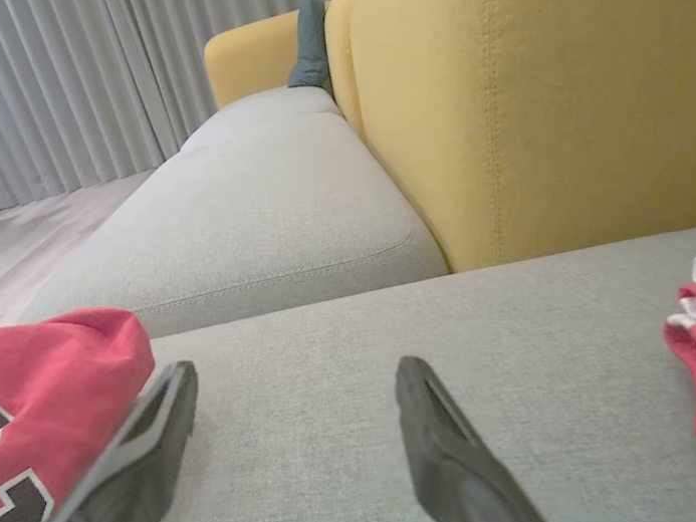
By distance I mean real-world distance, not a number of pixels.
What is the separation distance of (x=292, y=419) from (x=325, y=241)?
1.156 ft

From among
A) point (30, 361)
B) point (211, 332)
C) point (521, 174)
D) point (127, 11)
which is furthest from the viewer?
point (127, 11)

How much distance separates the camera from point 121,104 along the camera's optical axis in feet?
11.434

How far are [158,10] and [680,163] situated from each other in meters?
3.584

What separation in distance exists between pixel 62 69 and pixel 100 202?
1080 mm

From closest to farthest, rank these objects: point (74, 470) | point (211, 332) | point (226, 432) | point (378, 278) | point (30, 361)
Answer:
1. point (74, 470)
2. point (30, 361)
3. point (226, 432)
4. point (211, 332)
5. point (378, 278)

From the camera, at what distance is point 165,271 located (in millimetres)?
589

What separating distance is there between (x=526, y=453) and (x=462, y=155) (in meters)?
0.365

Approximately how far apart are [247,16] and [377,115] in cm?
275.9

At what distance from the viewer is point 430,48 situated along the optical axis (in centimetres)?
54.8

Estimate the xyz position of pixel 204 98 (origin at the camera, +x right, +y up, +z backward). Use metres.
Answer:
(-1.005, 1.121, -3.548)

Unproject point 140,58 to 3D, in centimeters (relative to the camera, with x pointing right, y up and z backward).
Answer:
(-140.3, 135.8, -340.8)

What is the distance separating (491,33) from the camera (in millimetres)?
451

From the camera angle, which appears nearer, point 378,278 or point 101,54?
point 378,278

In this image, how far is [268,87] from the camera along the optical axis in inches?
104.06

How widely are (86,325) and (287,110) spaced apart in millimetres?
1483

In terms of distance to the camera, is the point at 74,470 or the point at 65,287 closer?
the point at 74,470

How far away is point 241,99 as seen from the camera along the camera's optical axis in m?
2.556

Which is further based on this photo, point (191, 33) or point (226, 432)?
point (191, 33)

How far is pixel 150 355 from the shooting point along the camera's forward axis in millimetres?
247

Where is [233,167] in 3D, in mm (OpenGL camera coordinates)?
(-217, 175, -950)

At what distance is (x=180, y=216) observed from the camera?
28.48 inches

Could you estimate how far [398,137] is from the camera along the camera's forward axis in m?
0.847
